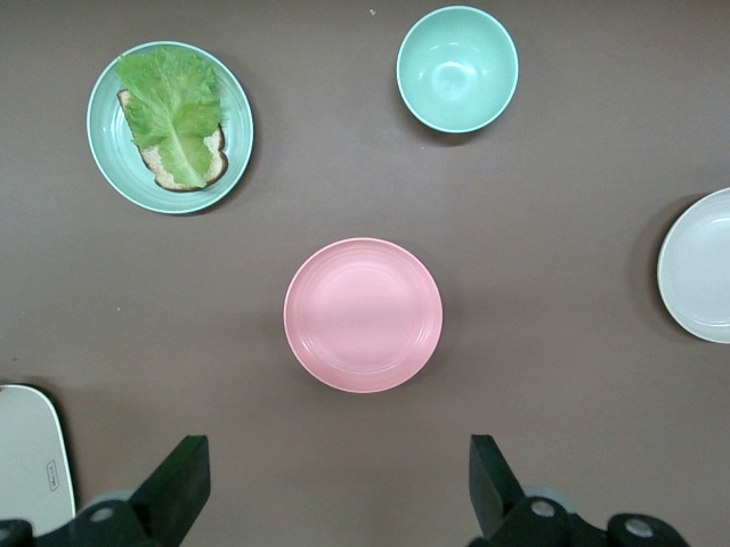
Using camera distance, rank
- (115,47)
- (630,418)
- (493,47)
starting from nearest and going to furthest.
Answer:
(493,47)
(115,47)
(630,418)

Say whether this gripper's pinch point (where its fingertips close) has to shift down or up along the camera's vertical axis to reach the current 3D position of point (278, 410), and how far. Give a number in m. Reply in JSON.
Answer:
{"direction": "down", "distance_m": 0.117}

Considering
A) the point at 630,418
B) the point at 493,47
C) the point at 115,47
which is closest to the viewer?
the point at 493,47

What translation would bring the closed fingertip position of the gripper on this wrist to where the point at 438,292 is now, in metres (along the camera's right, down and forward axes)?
(0.097, -0.045, 0.385)

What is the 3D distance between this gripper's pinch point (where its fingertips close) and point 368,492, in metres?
0.50

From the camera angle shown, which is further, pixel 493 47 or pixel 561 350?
pixel 561 350

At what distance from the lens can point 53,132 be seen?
551mm

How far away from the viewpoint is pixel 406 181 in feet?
1.82

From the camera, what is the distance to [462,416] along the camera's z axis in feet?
1.95

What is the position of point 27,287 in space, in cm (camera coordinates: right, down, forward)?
(-44.9, 1.2, 57.8)

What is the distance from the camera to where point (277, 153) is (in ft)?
1.81

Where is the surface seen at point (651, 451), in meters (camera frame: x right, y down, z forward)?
(0.386, 0.236, 0.597)

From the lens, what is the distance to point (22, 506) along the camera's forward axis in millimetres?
604

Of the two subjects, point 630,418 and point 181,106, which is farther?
point 630,418

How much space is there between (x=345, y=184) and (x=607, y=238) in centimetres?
34.1

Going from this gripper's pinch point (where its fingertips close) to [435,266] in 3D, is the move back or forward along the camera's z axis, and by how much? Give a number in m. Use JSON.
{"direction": "forward", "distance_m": 0.405}

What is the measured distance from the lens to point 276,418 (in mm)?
598

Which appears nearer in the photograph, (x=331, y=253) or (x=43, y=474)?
(x=331, y=253)

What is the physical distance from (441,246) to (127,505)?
0.49m

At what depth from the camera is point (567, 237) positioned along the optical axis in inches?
22.11

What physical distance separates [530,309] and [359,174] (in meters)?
0.28

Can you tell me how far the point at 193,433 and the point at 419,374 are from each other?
319mm

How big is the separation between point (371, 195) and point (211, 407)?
0.35m

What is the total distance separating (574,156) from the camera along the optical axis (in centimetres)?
54.9

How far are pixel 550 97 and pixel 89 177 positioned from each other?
0.59m

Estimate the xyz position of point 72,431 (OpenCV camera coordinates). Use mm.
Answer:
(-408, 211, 604)

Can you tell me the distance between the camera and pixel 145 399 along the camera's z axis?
1.956ft
